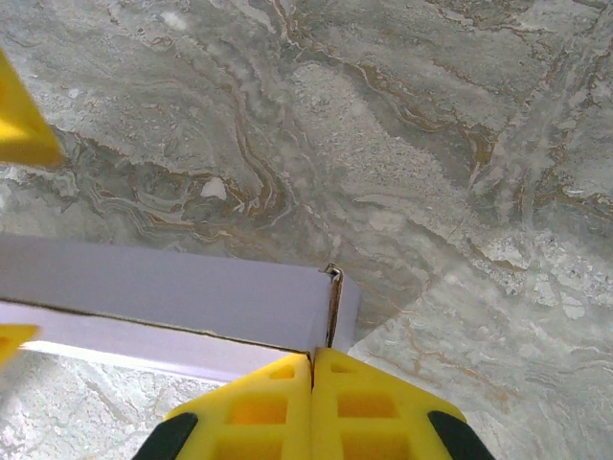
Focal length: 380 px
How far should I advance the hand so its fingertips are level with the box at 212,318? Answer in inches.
0.5 in in the pointing direction.
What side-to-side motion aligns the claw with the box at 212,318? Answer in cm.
Just about 2.7 cm left.
